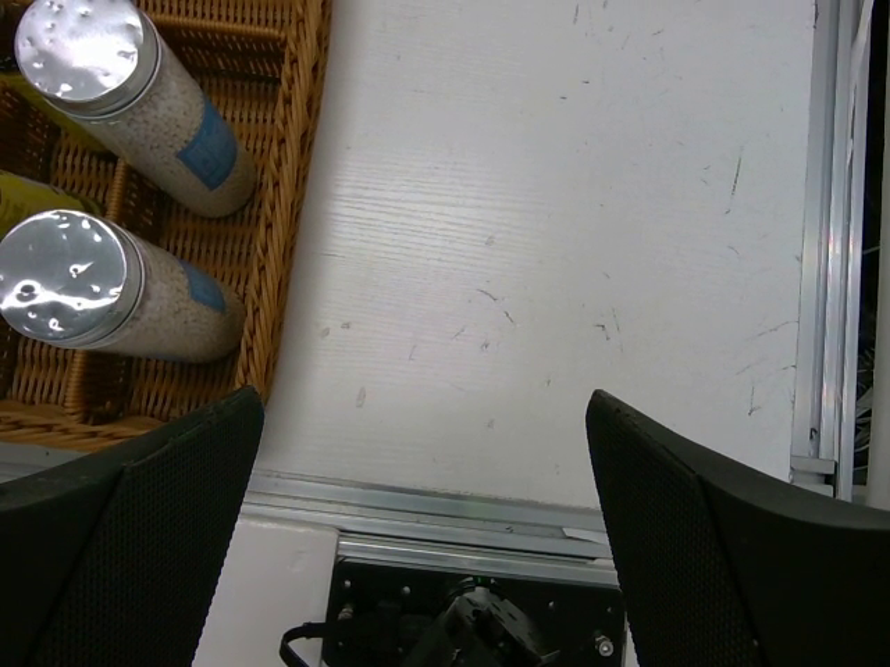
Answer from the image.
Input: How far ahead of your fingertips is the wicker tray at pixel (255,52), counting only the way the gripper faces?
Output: 29.3 centimetres
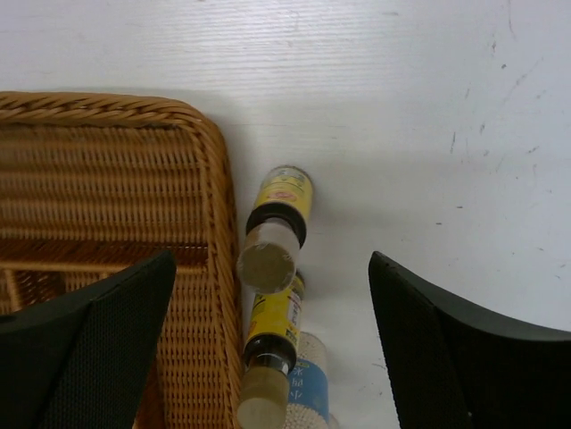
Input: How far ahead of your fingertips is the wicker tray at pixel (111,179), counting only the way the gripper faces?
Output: 13.7 centimetres
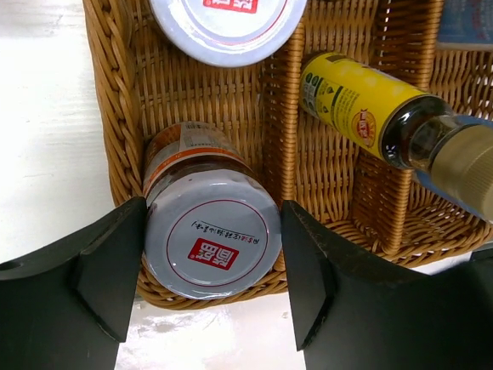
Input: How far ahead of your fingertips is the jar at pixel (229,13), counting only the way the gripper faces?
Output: 3.9 centimetres
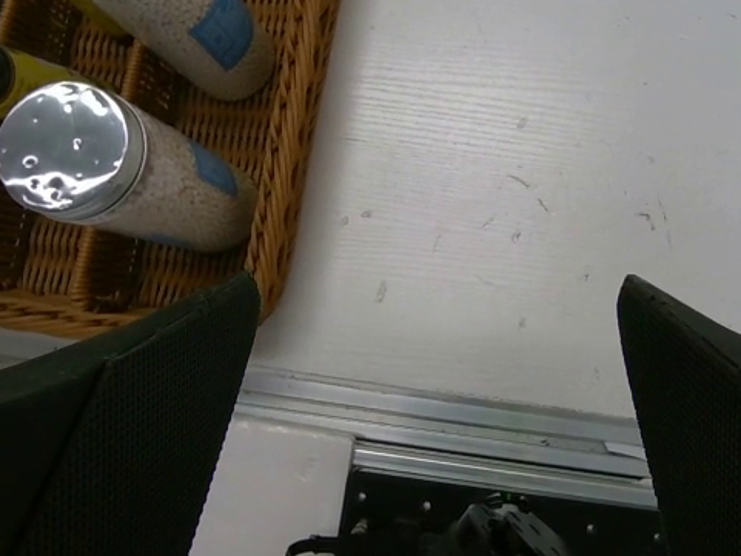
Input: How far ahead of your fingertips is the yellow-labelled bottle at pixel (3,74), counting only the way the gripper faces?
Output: 16.3 centimetres
